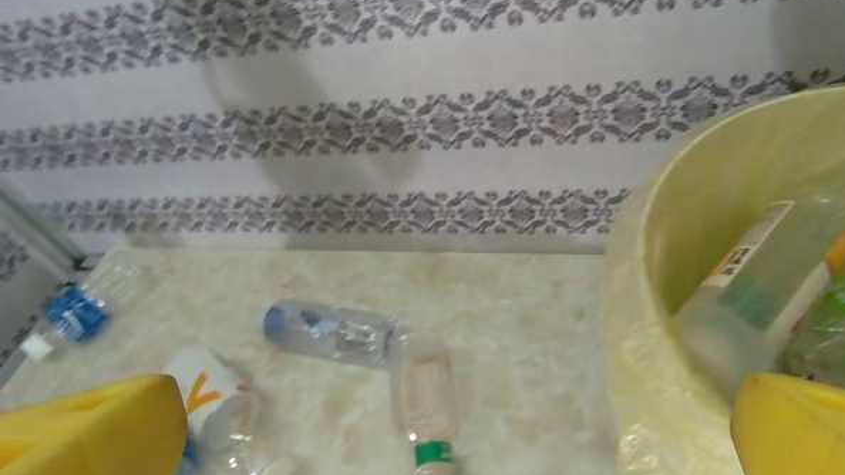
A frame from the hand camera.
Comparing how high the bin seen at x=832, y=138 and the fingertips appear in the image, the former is higher.
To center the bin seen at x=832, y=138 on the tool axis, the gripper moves 24.3 cm right and 5.2 cm down.
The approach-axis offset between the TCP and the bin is 26.5 cm.
